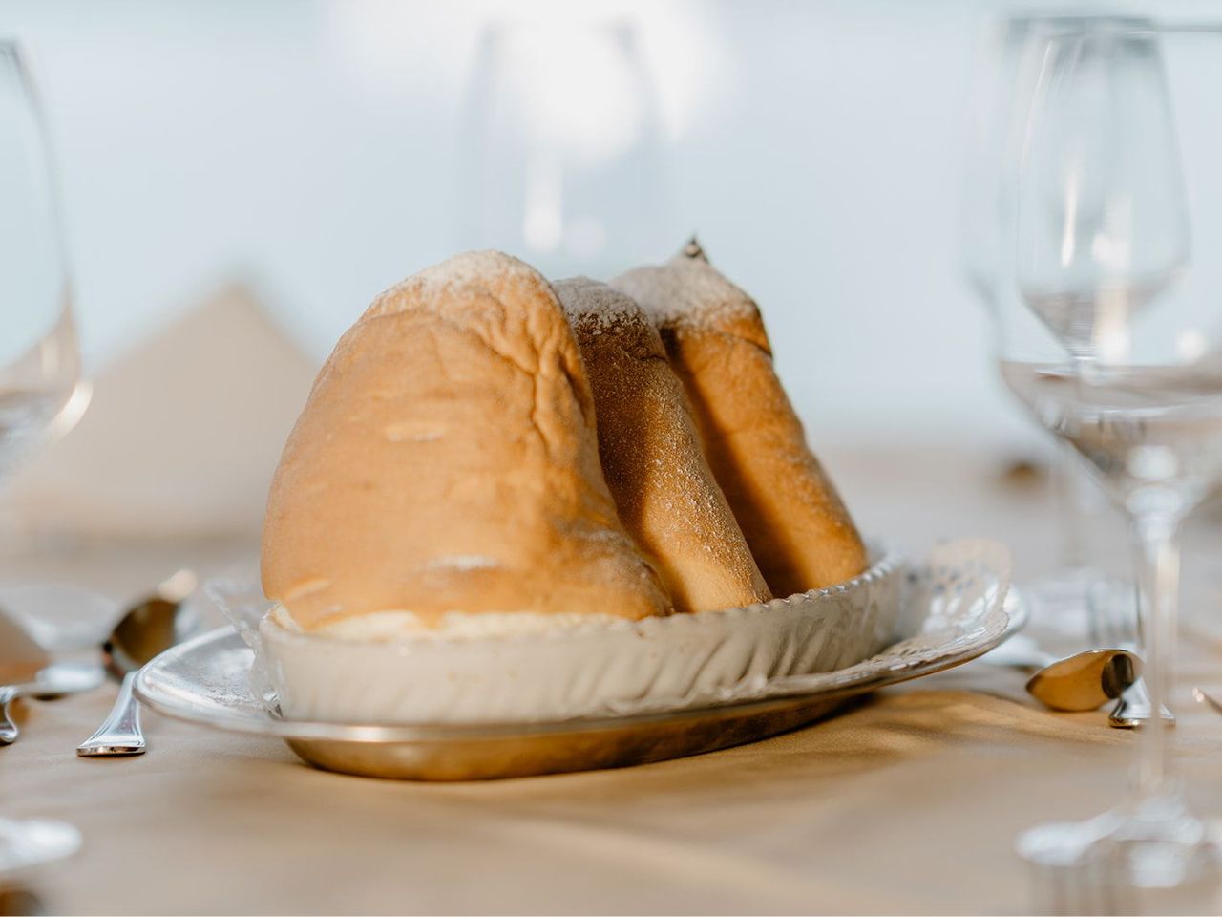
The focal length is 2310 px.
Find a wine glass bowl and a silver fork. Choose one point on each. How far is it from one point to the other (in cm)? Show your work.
Wine glass bowl: at (1100, 187), depth ≈ 77.9 cm
Silver fork: at (1122, 637), depth ≈ 110.2 cm
Difference in the image plane ≈ 19.3 cm
Depth difference = 110.2 − 77.9 = 32.3 cm
Straight-line distance = √(difference in the image plane² + depth difference²) = √(19.3² + 32.3²) = 37.6 cm
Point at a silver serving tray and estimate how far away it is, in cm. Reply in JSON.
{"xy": [557, 742], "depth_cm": 81.9}
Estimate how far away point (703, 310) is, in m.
0.98
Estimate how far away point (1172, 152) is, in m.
0.78
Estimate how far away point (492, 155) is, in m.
1.41
